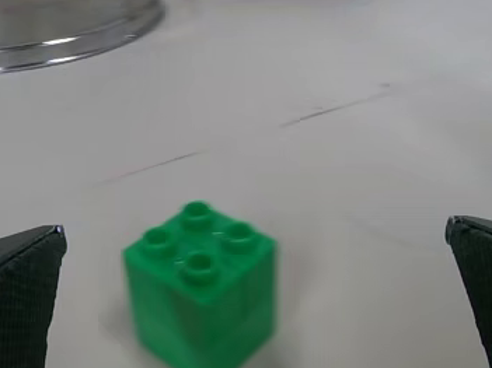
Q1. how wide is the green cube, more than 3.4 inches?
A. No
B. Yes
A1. A

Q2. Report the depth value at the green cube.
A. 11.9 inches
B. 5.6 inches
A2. B

